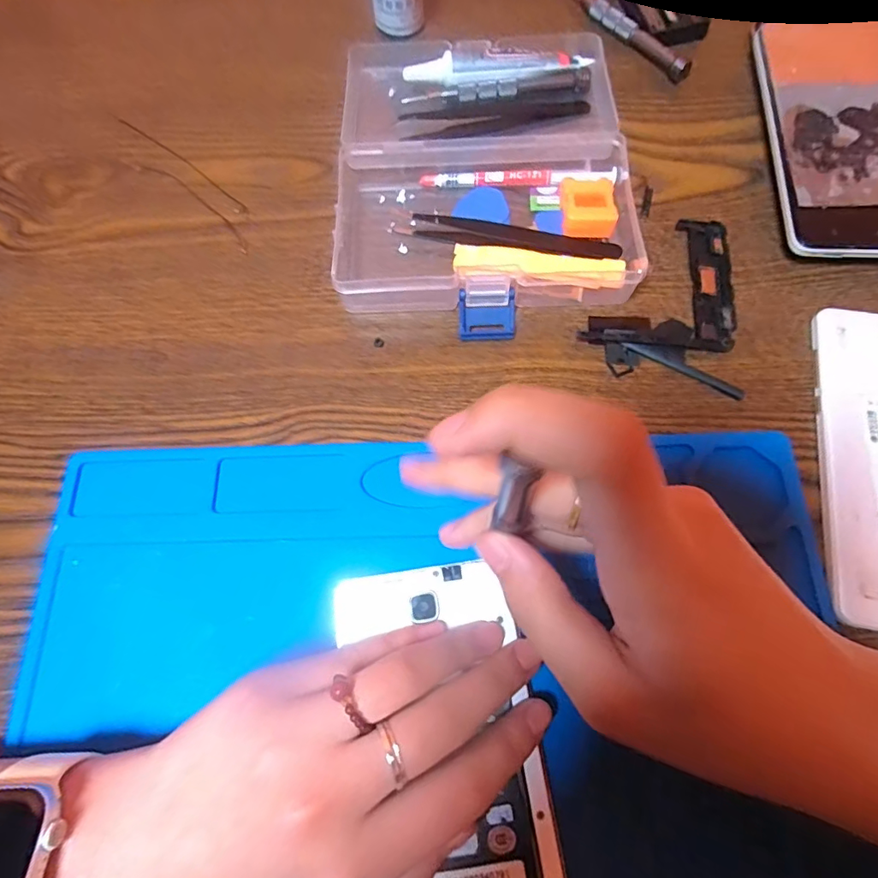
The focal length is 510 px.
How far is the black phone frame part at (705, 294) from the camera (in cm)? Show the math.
Edges: (700, 221), (716, 352)
Actual size ≈ 6.5 cm
Apparent size = √((716 − 700)² + (352 − 221)²) = 132 px
Distance = focal length × actual size ÷ apparent size = 510 × 6.5 ÷ 132 = 25.1 cm
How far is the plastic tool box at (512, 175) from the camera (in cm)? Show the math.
Edges: (331, 248), (646, 250)
Actual size ≈ 16.7 cm
Apparent size = √((646 − 331)² + (250 − 248)²) = 315 px
Distance = focal length × actual size ÷ apparent size = 510 × 16.7 ÷ 315 = 27.0 cm
